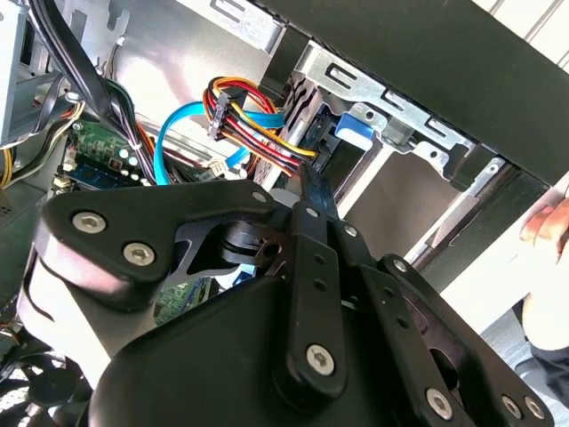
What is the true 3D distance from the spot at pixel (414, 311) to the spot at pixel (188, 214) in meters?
Roughly 0.073 metres.
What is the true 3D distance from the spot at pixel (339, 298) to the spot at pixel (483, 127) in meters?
Roughly 0.102 metres.
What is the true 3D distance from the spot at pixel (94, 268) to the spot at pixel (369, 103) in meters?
Roughly 0.124 metres.
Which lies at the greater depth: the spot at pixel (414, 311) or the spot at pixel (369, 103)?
The spot at pixel (369, 103) is the more distant one.
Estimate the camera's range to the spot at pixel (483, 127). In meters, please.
Roughly 0.139 metres from the viewpoint.
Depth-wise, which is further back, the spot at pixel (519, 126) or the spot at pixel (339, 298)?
Probably the spot at pixel (519, 126).
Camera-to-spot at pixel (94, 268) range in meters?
It's roughly 0.065 metres from the lens.
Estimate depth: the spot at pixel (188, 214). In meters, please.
It's roughly 0.089 metres from the lens.
